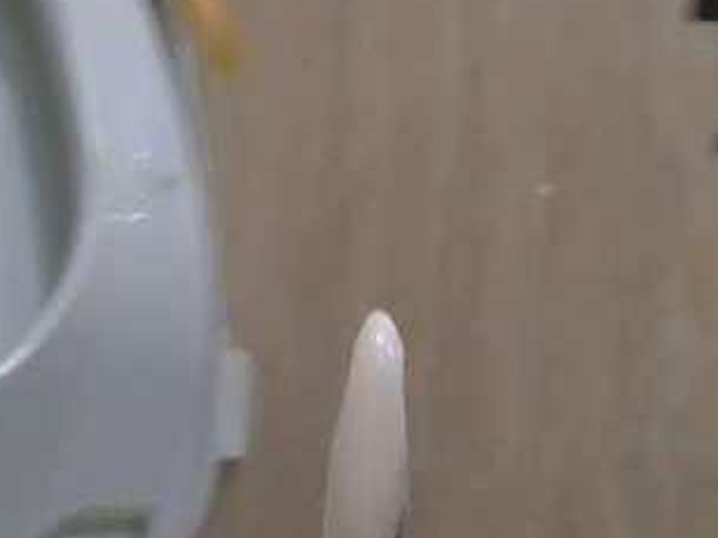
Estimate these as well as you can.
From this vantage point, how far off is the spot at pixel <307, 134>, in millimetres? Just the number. 870
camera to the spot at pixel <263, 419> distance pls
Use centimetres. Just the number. 84.4
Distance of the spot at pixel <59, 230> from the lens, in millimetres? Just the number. 437
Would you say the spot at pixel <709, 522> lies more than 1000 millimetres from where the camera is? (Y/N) N
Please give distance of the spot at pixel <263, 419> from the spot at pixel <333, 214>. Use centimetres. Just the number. 18.9
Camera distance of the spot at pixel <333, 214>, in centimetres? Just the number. 83.6
